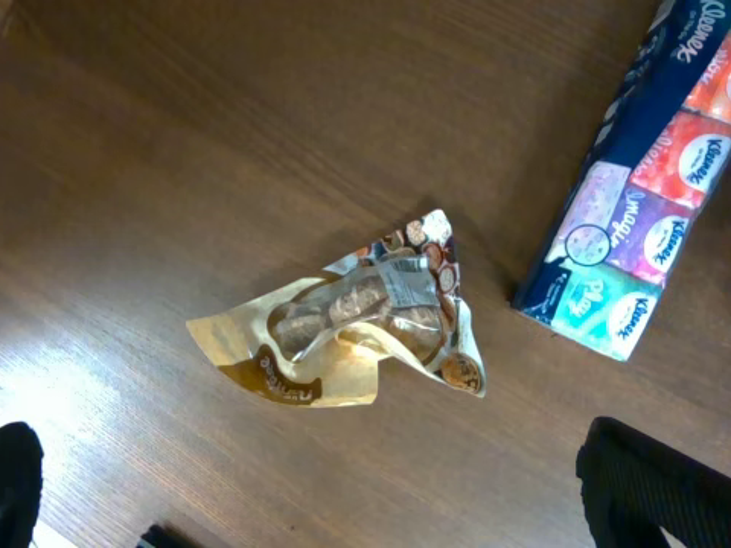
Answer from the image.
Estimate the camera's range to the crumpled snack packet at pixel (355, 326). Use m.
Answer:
0.356 m
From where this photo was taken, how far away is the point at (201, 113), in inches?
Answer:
16.3 in
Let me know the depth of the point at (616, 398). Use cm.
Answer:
38.2 cm
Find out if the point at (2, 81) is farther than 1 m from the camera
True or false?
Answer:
False
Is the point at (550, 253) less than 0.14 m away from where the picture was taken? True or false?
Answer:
False
